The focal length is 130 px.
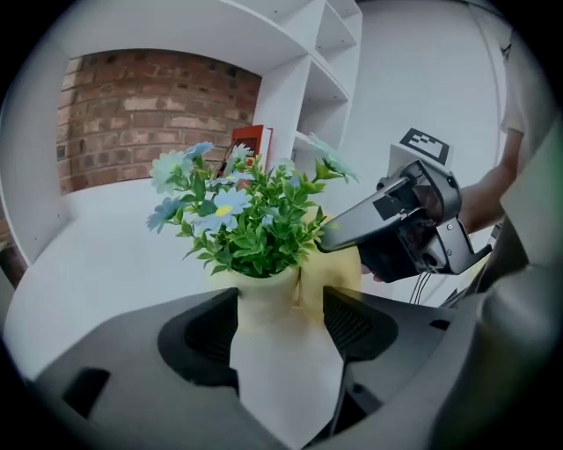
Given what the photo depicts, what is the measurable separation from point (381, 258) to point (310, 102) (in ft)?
2.411

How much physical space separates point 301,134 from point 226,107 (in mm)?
355

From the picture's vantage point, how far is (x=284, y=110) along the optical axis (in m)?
0.320

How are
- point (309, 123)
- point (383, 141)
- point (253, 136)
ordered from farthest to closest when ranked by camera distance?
point (309, 123)
point (383, 141)
point (253, 136)

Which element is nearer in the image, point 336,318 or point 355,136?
point 336,318

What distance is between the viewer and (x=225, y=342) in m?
0.063

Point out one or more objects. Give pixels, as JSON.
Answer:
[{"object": "brick wall", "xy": [142, 105]}, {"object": "yellow cloth", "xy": [339, 269]}, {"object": "white flower pot", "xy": [265, 300]}]

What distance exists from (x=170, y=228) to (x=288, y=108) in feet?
1.450

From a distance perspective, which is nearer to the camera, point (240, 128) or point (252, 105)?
point (240, 128)

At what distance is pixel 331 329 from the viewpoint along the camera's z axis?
76mm

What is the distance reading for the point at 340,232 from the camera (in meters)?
0.112

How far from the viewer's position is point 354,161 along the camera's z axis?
0.468 m

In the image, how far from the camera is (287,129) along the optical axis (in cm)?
32.8

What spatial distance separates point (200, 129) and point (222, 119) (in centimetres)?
9.7

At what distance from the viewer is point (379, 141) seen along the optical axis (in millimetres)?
386

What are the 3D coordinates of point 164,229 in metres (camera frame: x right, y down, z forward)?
(-0.269, 0.015, 0.244)

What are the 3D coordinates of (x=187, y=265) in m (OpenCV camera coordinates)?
(-0.158, 0.072, 0.190)

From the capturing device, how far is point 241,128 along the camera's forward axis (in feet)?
1.152
